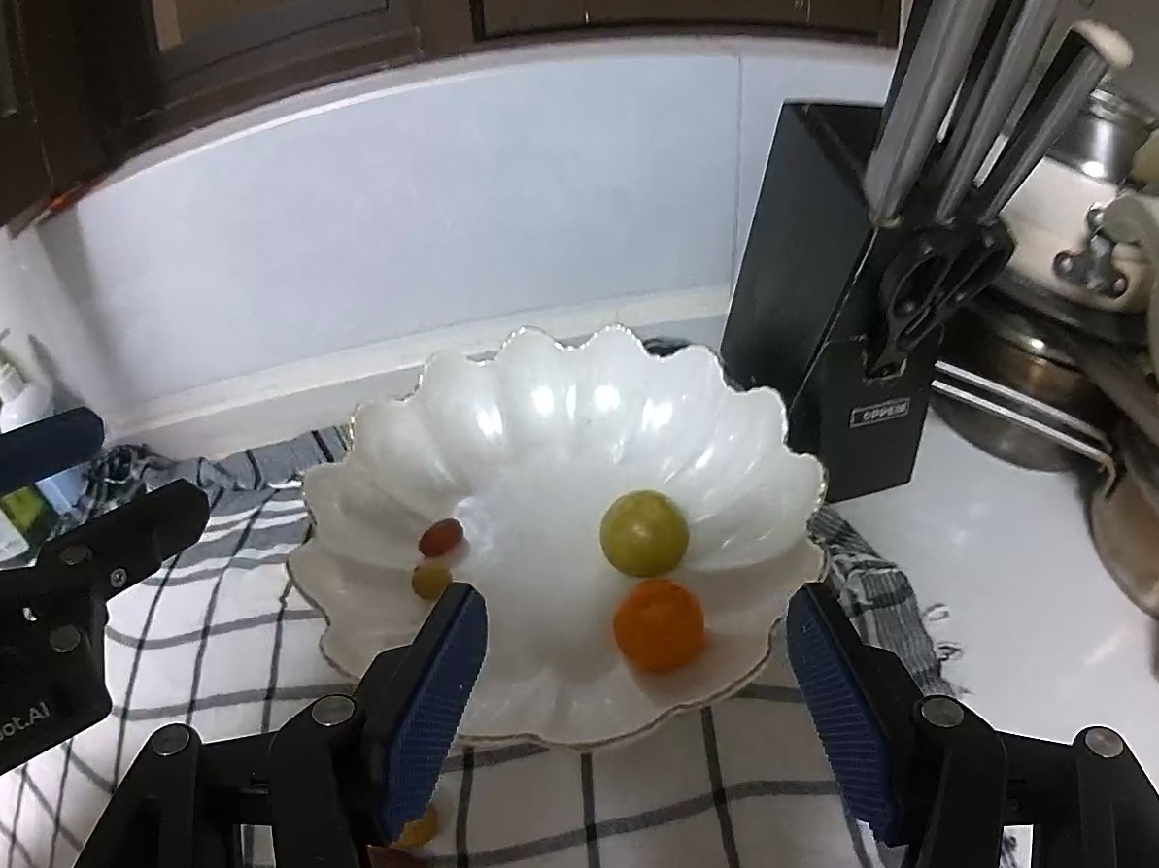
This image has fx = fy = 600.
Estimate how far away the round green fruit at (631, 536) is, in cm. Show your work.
True size ≈ 4.8 cm
Endpoints: (599, 540), (689, 529)
Size in pixels = √((689 − 599)² + (540 − 529)²) = 91 px
Depth = focal length × true size ÷ size in pixels = 600 × 4.8 ÷ 91 = 31.6 cm
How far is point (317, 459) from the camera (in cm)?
41.3
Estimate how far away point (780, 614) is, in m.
0.25
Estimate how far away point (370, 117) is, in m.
0.32
